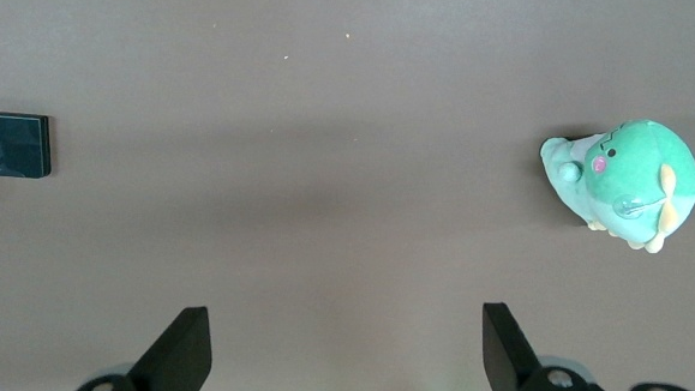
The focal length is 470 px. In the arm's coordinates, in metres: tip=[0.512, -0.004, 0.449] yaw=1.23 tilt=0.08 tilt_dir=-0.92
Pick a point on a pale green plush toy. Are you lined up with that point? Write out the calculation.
Pale green plush toy: pixel (629, 179)
Going straight down, the gripper lands at: (380, 128)
Offset right in the image: about 0.244 m
Offset up in the image: about -0.027 m
Image right, in the arm's axes = (cos(yaw), sin(yaw)) = (cos(1.23), sin(1.23)) = (0.334, 0.942)
Image up, in the arm's axes = (-sin(yaw), cos(yaw)) = (-0.942, 0.334)
Move = offset right * image right + offset up * image up = 0.244 * (0.334, 0.942) + (-0.027) * (-0.942, 0.334) = (0.107, 0.221) m
Target = tip + move = (0.512, -0.004) + (0.107, 0.221) = (0.619, 0.217) m
Length of the move = sqrt(0.107^2 + 0.221^2) = 0.246 m
Lined up (within 0.02 m)? 0.246 >= 0.02, so no
